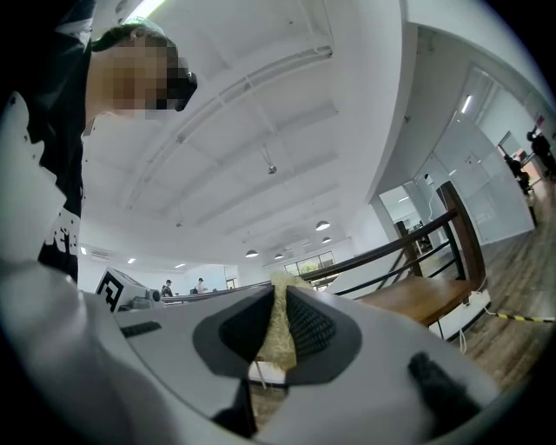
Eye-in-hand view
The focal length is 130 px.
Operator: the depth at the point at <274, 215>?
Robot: Approx. 5.38 meters.
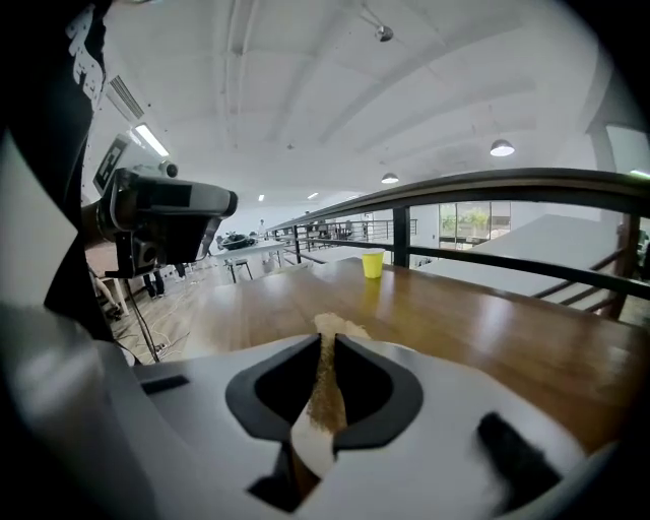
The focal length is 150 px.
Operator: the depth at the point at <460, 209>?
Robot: Approx. 4.43 meters.
